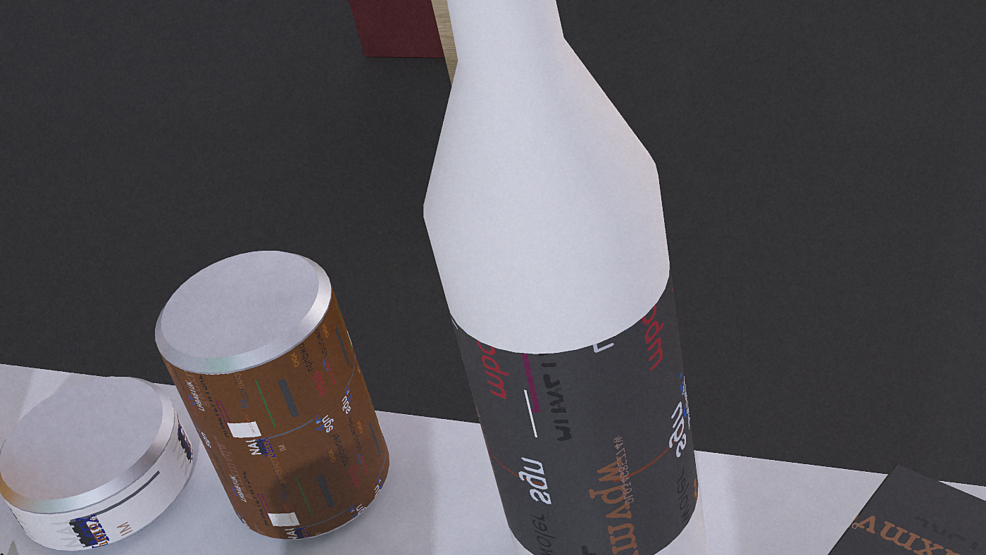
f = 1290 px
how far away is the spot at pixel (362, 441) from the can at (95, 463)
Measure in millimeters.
125 millimeters
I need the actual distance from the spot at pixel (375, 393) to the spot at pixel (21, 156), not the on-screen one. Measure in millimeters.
1123 millimeters
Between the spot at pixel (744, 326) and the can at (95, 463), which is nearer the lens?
the can at (95, 463)
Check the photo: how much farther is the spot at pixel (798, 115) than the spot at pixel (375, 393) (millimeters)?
333 millimeters
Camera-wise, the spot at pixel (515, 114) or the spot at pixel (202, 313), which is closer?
the spot at pixel (515, 114)
